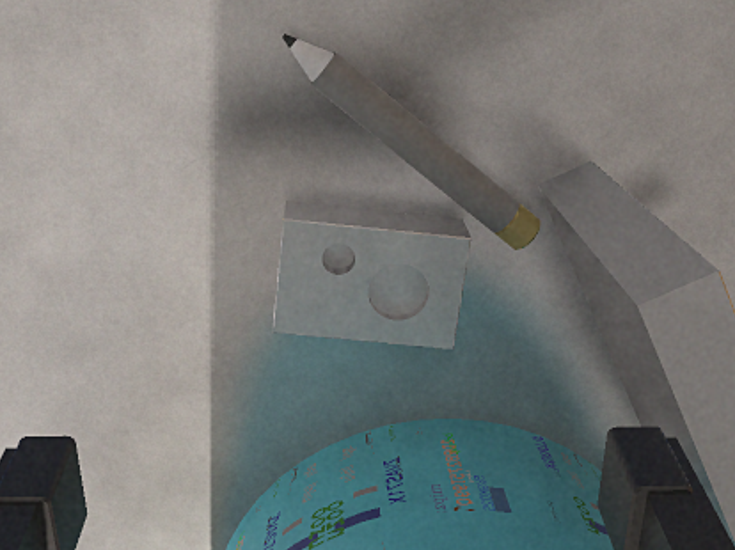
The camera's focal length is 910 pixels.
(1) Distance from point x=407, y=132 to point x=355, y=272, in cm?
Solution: 5.2
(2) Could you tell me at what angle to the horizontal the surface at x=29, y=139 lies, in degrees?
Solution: 0
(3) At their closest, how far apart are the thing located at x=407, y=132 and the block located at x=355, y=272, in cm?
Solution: 0.4
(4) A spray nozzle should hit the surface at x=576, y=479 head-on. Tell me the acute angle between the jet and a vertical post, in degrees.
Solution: 87
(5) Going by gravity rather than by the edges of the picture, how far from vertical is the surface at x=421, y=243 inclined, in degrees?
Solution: 88
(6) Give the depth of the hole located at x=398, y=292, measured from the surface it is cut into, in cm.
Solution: 0.4
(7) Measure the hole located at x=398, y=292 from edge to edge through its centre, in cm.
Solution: 2.2
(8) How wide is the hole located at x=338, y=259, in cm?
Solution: 1.2
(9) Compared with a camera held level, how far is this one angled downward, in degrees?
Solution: 69
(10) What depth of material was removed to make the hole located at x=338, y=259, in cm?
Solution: 0.6
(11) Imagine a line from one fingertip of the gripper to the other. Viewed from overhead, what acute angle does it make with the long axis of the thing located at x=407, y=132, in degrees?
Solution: 40
